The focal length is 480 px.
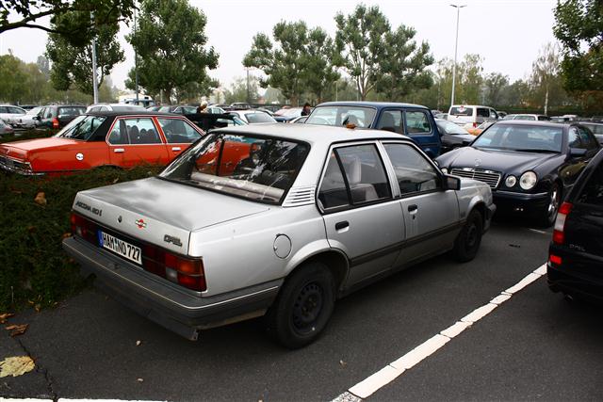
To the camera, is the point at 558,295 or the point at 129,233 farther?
the point at 558,295

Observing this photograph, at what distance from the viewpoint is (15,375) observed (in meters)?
3.13

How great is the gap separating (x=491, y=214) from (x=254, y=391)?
3957mm

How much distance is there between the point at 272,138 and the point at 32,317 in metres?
2.48

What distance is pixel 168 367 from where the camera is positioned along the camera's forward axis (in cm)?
326

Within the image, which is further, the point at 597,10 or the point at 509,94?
the point at 509,94

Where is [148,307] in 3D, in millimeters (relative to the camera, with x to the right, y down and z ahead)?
(-977, 679, 3068)

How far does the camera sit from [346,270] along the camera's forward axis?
12.3 feet

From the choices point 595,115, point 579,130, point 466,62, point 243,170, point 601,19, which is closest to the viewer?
point 243,170

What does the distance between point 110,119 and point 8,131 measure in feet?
40.8

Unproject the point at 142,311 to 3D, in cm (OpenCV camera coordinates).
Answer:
(-103, 71, 312)

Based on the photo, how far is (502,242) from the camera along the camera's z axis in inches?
256

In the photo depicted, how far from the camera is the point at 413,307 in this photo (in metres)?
4.32

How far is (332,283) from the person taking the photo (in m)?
3.64

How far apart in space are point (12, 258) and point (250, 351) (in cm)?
237

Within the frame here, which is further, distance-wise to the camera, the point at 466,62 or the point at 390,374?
the point at 466,62

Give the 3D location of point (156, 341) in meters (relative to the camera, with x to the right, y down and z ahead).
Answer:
(-1.09, 1.05, 3.61)

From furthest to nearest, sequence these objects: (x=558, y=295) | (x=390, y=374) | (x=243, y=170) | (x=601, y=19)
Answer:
1. (x=601, y=19)
2. (x=558, y=295)
3. (x=243, y=170)
4. (x=390, y=374)

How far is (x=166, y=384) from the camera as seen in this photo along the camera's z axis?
10.1 ft

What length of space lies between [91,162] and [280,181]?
16.3ft

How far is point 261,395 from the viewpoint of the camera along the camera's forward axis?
297cm

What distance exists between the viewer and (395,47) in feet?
142

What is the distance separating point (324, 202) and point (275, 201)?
0.39 m
